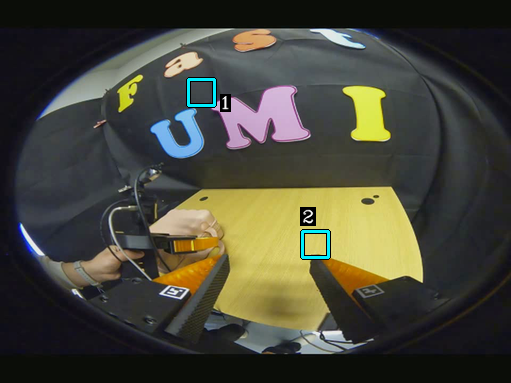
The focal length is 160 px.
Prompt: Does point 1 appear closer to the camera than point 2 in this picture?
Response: No

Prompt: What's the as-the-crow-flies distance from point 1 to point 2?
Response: 0.862 metres

